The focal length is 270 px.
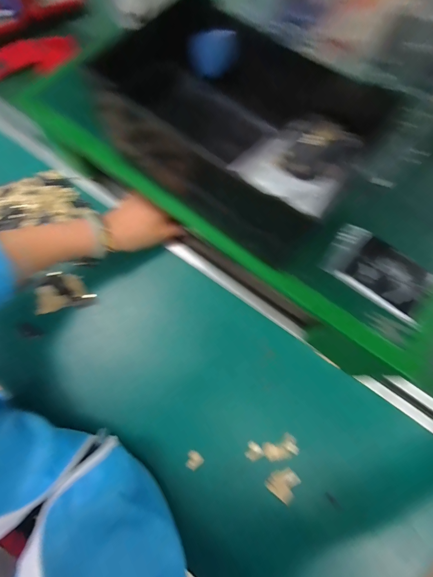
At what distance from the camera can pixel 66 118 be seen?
413 mm

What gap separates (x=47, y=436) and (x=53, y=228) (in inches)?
8.99

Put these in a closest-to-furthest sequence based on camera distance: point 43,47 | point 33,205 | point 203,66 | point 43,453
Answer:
1. point 43,453
2. point 203,66
3. point 33,205
4. point 43,47

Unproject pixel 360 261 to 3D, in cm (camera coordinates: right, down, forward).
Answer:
(16.4, -3.1, 32.0)

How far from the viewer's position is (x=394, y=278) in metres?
0.317

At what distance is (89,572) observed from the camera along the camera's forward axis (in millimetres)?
194

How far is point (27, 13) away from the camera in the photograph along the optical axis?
533 mm

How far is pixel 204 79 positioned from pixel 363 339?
34.0 centimetres

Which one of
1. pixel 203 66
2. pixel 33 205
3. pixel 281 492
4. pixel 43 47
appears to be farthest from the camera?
pixel 43 47

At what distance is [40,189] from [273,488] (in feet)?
1.801

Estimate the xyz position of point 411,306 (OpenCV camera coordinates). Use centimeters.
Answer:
(21.0, 1.9, 30.8)

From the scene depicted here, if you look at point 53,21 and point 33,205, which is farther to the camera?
point 53,21

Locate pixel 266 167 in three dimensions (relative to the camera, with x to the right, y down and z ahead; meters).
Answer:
(0.049, -0.119, 0.268)

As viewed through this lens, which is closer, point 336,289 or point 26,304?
point 336,289

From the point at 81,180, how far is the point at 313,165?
38.2 centimetres

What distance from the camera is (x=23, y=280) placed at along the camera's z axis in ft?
1.279

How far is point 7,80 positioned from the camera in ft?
1.719

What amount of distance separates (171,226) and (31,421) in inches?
11.22

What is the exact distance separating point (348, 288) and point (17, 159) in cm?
99.3

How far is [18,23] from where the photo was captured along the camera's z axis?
54.7cm

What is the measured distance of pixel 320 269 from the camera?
317 mm

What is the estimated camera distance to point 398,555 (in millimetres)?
362

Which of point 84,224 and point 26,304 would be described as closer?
point 84,224
